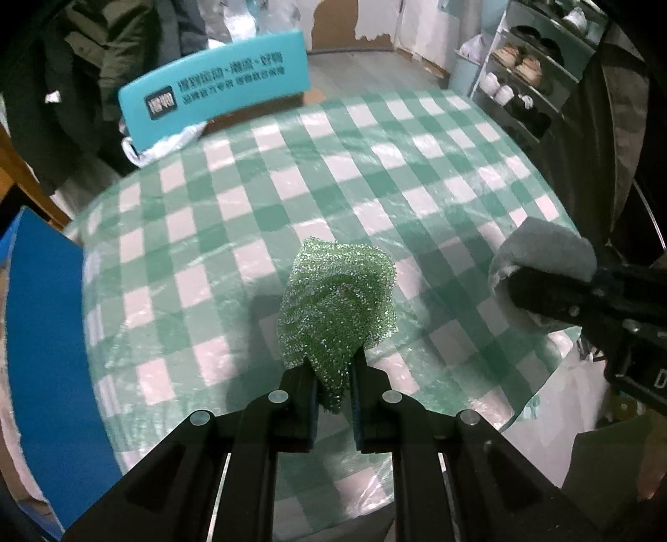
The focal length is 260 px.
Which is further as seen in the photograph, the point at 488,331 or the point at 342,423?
the point at 488,331

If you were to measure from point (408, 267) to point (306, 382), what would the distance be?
16.2 centimetres

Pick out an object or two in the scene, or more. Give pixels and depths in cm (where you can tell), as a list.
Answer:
- blue board (46,346)
- green-and-white checked table (375,175): 25.3 cm
- glittery green mesh cloth (337,309)
- grey towel (546,254): 8.0 cm

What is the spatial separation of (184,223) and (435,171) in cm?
27.7

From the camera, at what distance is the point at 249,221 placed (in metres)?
0.226

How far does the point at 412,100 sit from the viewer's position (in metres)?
0.284

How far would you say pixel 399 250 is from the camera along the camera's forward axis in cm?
22.6

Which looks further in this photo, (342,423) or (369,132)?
(369,132)

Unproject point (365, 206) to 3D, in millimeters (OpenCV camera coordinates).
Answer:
(32, -72, 240)

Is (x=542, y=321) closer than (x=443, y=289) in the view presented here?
Yes

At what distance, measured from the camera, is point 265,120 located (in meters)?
0.250

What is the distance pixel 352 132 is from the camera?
10.39 inches

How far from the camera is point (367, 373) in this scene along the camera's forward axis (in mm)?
91

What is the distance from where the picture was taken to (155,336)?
17.5cm

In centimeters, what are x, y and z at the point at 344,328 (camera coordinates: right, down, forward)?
(0.5, 1.9, 10.2)

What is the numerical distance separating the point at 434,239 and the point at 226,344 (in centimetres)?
20.8

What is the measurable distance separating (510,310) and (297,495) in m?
0.182

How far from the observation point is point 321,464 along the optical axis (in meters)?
0.147
